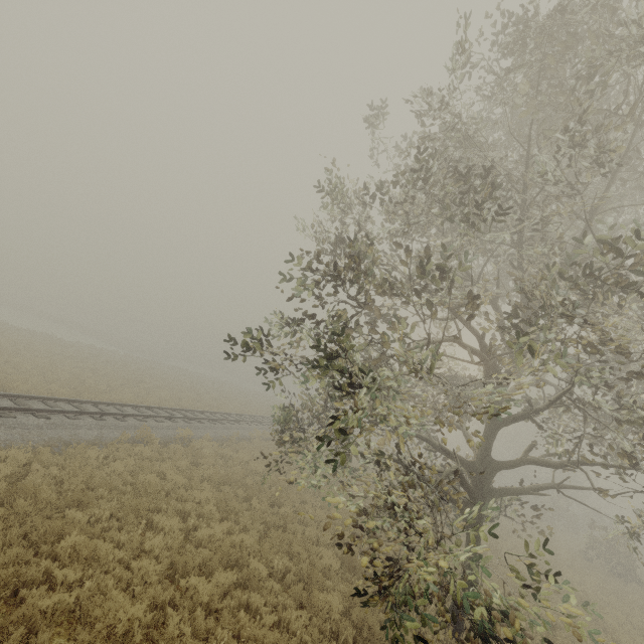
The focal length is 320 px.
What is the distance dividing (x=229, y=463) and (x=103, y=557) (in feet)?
28.5

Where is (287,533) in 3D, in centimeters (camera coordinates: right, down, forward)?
(-109, 668, 1015)

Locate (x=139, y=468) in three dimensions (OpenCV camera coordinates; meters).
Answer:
(-6.40, 5.13, 11.28)

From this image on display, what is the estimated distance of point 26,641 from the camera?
4512mm

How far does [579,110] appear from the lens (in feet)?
21.1

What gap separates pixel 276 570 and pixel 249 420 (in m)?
16.9

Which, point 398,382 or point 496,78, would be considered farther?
point 496,78

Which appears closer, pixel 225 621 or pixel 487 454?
pixel 225 621

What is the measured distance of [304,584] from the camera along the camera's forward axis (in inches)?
310

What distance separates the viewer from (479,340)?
9.23 meters

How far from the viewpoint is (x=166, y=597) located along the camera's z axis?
623 centimetres

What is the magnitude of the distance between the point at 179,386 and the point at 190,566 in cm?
2736

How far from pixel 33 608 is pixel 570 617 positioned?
316 inches

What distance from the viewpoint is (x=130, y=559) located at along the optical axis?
700cm

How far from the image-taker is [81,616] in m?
5.52

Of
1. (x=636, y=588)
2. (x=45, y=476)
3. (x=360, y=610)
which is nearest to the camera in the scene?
(x=360, y=610)

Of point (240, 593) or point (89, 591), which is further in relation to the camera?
point (240, 593)

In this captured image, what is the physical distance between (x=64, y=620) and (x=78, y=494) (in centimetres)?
307

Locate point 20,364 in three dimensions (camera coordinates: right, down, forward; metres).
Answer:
(-16.83, 2.39, 17.98)

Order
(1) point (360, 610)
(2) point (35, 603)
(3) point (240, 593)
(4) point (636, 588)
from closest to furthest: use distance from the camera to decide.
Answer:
(2) point (35, 603), (3) point (240, 593), (1) point (360, 610), (4) point (636, 588)

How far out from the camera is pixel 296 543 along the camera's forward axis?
9.26 meters
